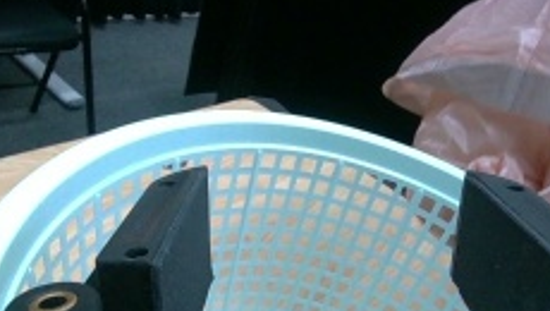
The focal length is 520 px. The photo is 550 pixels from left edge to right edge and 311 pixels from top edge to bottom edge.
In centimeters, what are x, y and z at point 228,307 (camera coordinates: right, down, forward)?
(-2.4, 7.9, 26.6)

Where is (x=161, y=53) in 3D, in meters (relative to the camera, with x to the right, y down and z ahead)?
(-0.514, -0.457, 2.410)

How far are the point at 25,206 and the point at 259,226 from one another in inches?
4.57

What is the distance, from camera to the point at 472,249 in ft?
0.34

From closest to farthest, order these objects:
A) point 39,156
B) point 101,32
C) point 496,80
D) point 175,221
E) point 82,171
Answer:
1. point 175,221
2. point 82,171
3. point 496,80
4. point 39,156
5. point 101,32

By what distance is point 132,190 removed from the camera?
21.5 centimetres

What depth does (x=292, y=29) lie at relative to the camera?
5.478 ft

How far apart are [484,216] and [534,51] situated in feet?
0.76

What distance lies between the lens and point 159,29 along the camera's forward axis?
2.65 m

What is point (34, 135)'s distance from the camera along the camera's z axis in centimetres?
165.7

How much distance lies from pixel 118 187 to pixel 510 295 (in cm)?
16.0

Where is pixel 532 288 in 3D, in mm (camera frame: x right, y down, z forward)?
(40, 21, 78)

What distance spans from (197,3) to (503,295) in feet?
9.78

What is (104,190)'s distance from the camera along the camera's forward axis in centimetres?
20.1

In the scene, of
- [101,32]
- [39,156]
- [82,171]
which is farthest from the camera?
[101,32]

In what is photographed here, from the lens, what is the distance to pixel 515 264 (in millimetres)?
84

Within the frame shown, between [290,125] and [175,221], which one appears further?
[290,125]

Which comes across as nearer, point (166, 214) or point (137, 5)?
point (166, 214)

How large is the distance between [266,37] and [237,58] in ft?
0.39

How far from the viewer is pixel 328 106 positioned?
1.66 m

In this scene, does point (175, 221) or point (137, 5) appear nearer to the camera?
point (175, 221)

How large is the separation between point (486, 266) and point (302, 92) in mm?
1639

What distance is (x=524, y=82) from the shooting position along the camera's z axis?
0.956 ft
